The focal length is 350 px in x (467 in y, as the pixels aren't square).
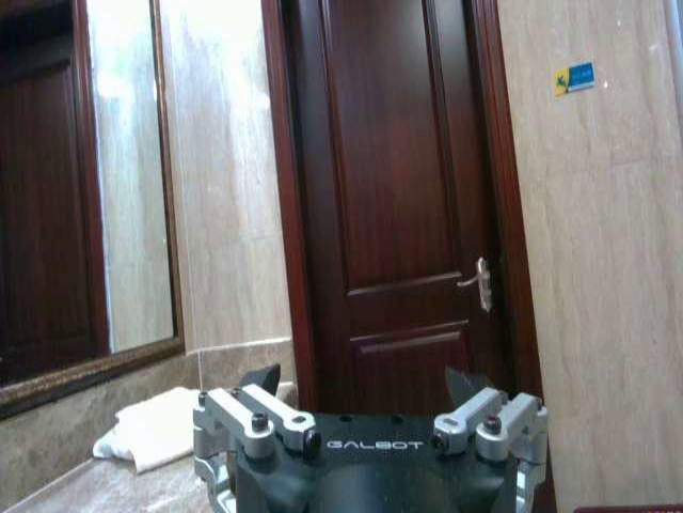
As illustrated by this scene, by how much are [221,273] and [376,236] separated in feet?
1.954

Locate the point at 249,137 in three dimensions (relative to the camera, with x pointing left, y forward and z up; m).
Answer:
(0.372, 1.325, 0.348)

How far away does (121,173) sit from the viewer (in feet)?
4.536

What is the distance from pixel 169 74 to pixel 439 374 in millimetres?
1366

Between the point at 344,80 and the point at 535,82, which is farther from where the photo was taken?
the point at 344,80

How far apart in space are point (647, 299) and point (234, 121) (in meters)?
1.496

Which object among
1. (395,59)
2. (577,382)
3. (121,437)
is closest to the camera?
(121,437)

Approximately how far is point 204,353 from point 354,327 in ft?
1.862

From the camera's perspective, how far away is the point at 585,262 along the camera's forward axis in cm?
114.0

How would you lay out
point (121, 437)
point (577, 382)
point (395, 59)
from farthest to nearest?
point (395, 59) → point (577, 382) → point (121, 437)

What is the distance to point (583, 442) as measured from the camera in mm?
1124

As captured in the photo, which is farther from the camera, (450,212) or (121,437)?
(450,212)

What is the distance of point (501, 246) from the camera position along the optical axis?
1210 millimetres

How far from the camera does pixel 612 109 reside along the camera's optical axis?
1145mm

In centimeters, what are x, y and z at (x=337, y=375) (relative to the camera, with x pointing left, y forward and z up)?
(3.5, 134.1, -33.5)

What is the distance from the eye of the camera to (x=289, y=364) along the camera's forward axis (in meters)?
1.241

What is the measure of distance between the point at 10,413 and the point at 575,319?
148.5 cm

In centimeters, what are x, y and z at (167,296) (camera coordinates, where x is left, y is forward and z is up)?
(69.4, 133.9, -10.8)

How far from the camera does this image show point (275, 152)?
1.270 m

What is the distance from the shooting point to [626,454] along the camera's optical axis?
1.104 meters

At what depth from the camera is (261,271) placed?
1.294 metres

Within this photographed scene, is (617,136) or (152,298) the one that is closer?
(617,136)

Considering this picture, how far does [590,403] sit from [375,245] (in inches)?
32.11
